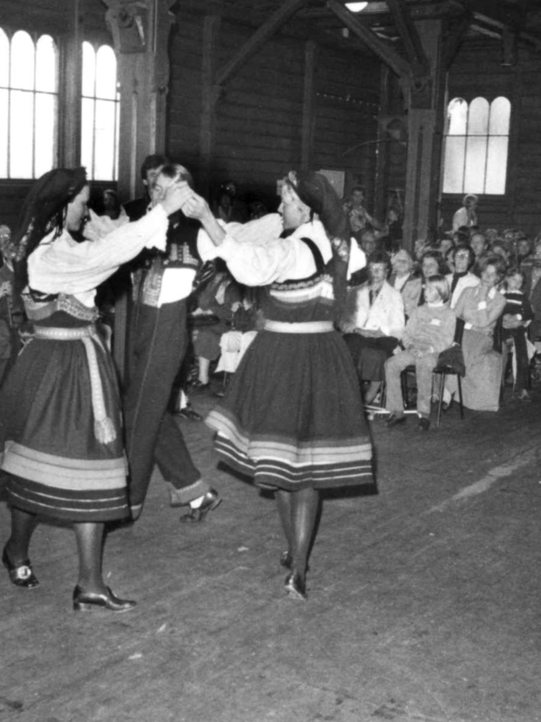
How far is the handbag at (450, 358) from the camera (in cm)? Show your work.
Opposite edges: (458, 343), (458, 375)
Real span ≈ 22.4 cm
Span in pixels = 375 − 343 = 32 px
Focal length ≈ 1100 px
Distance from the camera = focal length × real span / span in pixels = 1100 × 22.4 / 32 = 770.0 cm
